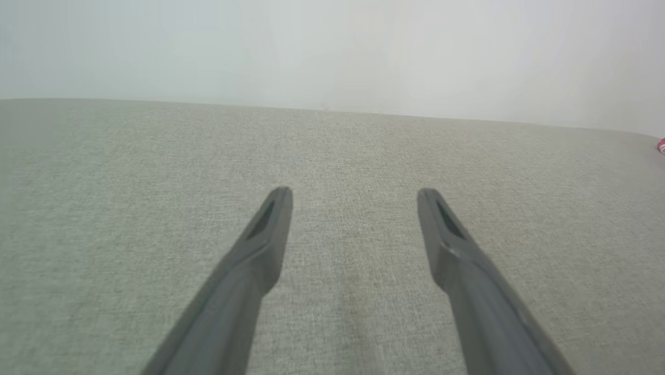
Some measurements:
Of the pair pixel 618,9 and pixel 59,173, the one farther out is pixel 618,9.
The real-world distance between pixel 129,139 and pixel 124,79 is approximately 29.9 centimetres.
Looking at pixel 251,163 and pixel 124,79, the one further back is pixel 124,79.
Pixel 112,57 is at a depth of 46.0 centimetres.
